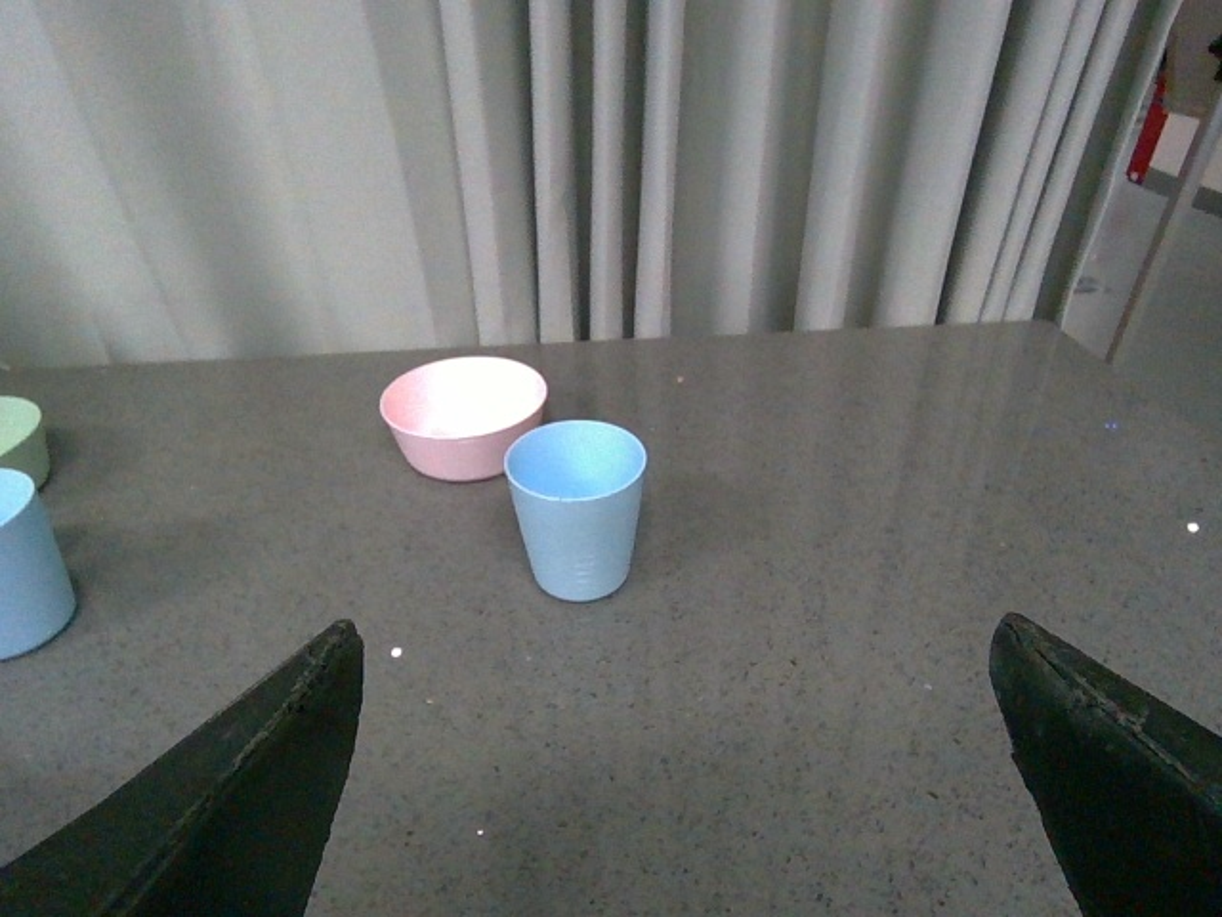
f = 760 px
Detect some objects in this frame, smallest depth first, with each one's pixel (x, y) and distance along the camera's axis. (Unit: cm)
1. blue plastic cup: [37, 595], 39.6 cm
2. blue plastic cup: [575, 486], 45.2 cm
3. green cup: [23, 447], 51.9 cm
4. pink bowl: [457, 419], 59.4 cm
5. white curtain: [180, 178], 63.1 cm

